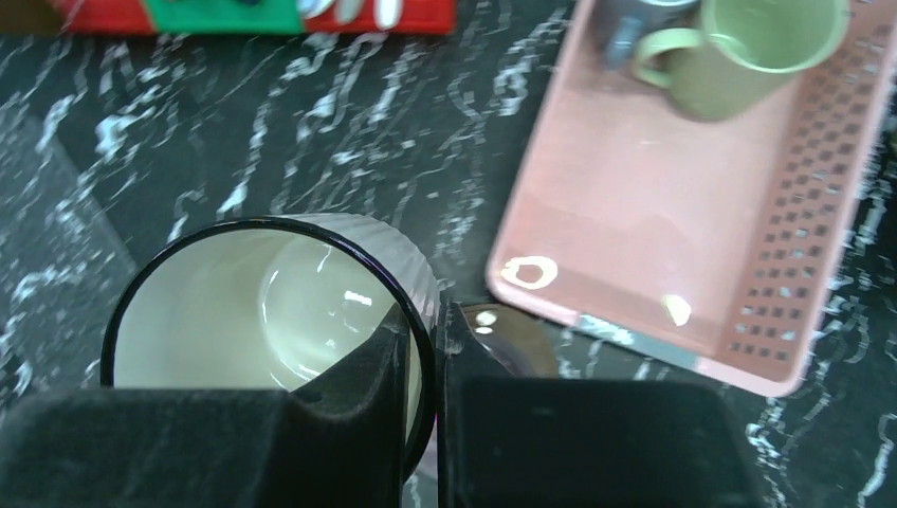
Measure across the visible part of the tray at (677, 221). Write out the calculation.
True size ≈ 21.1 cm
Edge pixels: (543, 108), (853, 206)
Size in pixels = sqrt((853 - 543)^2 + (206 - 108)^2) = 325 px
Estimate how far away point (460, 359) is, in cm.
9.4
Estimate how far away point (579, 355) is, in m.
0.37
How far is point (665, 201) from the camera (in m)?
0.38
